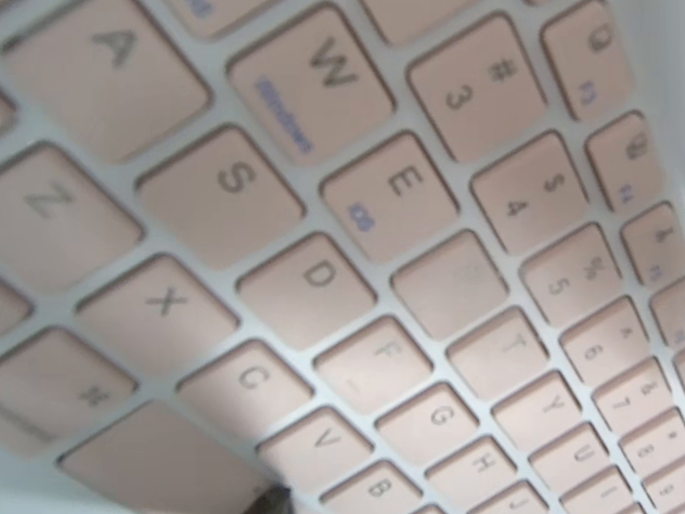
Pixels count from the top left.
I want to know how far the pink keyboard seen at <316, 147> is from the camera. (in cm) Answer in a sentence.
Answer: The pink keyboard seen at <316, 147> lies at roughly 7.1cm from the camera.
Say the depth of the spot at pixel <315, 360>. (in cm) Answer in a sentence.
Answer: In camera coordinates, the spot at pixel <315, 360> has a depth of 8.9cm.
closer to camera: the spot at pixel <353, 476> or the spot at pixel <381, 103>? Answer in a sentence.
Answer: In this photo, of the spot at pixel <353, 476> and the spot at pixel <381, 103>, the one closer to the camera is the spot at pixel <381, 103>.
Given 5cm, is the spot at pixel <682, 151> nearer the camera than that? Write 1 for yes and 0 for no.
Answer: 0
Work out how far the spot at pixel <381, 305> is from the camera's viewpoint. (in cm) Answer in a sentence.
Answer: The z-distance from the camera to the spot at pixel <381, 305> is 8.4cm.
What depth does the camera see the spot at pixel <466, 250> at in cm? Answer in a sentence.
Answer: The camera sees the spot at pixel <466, 250> at a depth of 7.9cm.
Work out how far the spot at pixel <660, 304> is from the camera's viewpoint. (in cm) Answer in a sentence.
Answer: The depth of the spot at pixel <660, 304> is 8.7cm.
